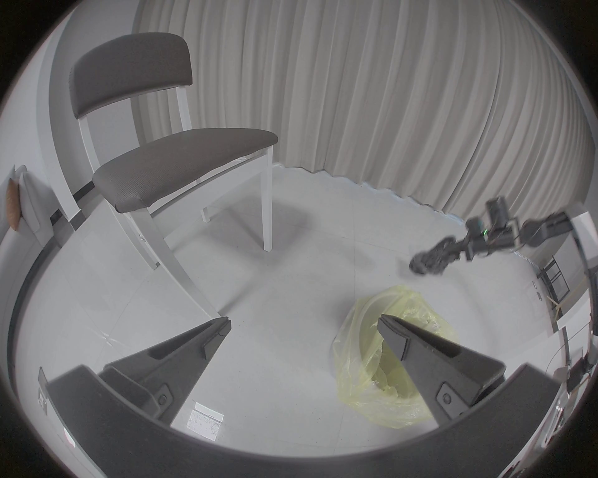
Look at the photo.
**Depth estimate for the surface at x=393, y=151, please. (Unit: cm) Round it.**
96 cm

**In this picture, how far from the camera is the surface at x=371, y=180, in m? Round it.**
1.19 m

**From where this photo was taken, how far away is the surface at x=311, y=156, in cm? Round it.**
114 cm

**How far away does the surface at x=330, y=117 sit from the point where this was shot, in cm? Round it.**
97 cm

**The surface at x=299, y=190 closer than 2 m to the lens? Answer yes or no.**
yes

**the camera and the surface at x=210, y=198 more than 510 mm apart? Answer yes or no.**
no

